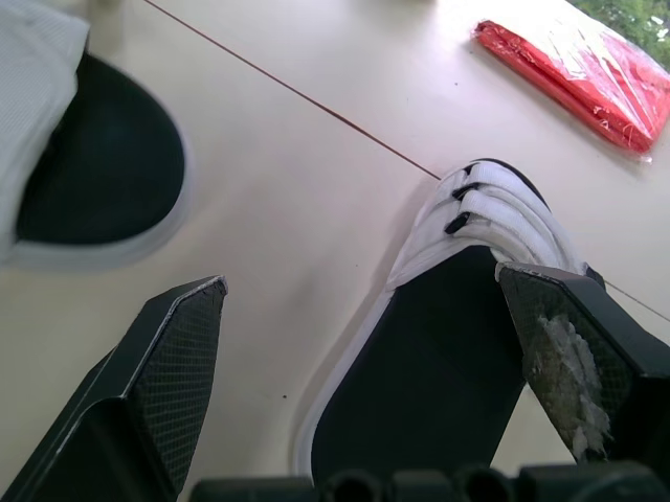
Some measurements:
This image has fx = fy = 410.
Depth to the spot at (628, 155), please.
about 0.399 m

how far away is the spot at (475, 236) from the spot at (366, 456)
about 0.109 m

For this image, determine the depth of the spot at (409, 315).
about 0.204 m

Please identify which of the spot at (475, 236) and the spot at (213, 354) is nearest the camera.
the spot at (213, 354)

